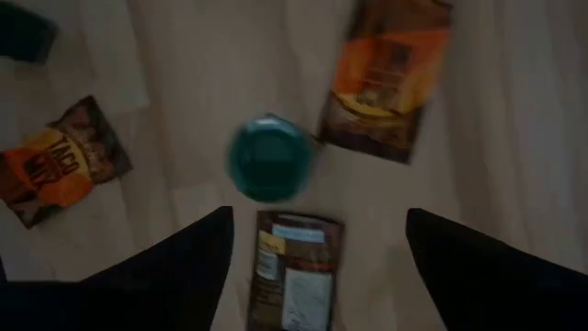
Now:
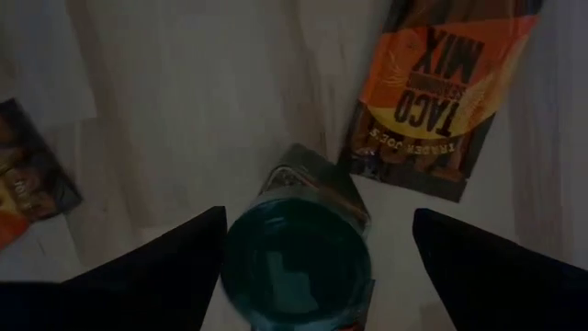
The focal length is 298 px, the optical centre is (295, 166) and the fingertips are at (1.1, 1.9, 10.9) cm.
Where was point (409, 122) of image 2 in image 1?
[367, 104]
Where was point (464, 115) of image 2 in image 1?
[406, 98]
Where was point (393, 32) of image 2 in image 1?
[351, 41]
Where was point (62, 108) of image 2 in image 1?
[124, 101]
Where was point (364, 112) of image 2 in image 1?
[334, 98]
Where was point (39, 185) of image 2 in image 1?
[104, 155]
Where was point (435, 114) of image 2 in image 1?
[385, 97]
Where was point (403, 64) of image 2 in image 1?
[359, 63]
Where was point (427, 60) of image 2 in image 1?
[375, 59]
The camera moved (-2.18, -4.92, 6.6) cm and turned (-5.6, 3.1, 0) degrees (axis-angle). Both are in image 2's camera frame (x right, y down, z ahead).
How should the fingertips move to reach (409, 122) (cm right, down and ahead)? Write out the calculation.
Same point in image 1: (367, 104)
Lens distortion: small
Without the rotation = (367, 104) rotated by (5.6, -3.1, 0) degrees = (352, 74)
Parallax in x = 352 - 409 = -57 px
Pixels from centre = 352 - 295 = 57 px
Depth = (focal length * move right - pixels from centre * move ahead) / parallax = (298 * (-2.18) - 57 * 6.6) / (-57) = (-649.64 - 376.2) / (-57) = -1025.84 / (-57) = 18.0 cm
Right of the camera = (x - centre x) * depth / focal length = (409 - 295) * 18.0 / 298 = 6.9 cm
Down from the camera = (y - centre y) * depth / focal length = (122 - 166) * 18.0 / 298 = -2.7 cm
Offset = (right, down, depth) - fingertips = (6.9, -2.7, 18.0) - (1.1, 1.9, 10.9) = (5.8, -4.6, 7.1) cm
Between the fingers? no
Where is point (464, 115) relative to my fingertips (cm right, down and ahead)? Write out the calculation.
Same point in image 1: (406, 98)
Lens distortion: small
Without the rotation = (406, 98) rotated by (5.6, -3.1, 0) degrees = (391, 68)
Parallax in x = 391 - 464 = -73 px
Pixels from centre = 391 - 295 = 96 px
Depth = (focal length * move right - pixels from centre * move ahead) / parallax = (298 * (-2.18) - 96 * 6.6) / (-73) = (-649.64 - 633.6) / (-73) = -1283.24 / (-73) = 17.6 cm
Right of the camera = (x - centre x) * depth / focal length = (464 - 295) * 17.6 / 298 = 10.0 cm
Down from the camera = (y - centre y) * depth / focal length = (115 - 166) * 17.6 / 298 = -3.0 cm
Offset = (right, down, depth) - fingertips = (10.0, -3.0, 17.6) - (1.1, 1.9, 10.9) = (8.9, -4.9, 6.7) cm
Between the fingers? no
